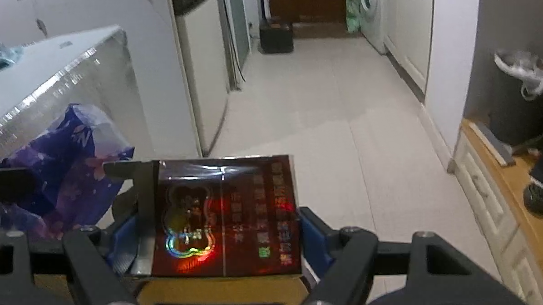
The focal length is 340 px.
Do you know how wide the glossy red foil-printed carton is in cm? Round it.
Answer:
5 cm.
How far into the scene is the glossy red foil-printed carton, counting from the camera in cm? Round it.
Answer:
12 cm.
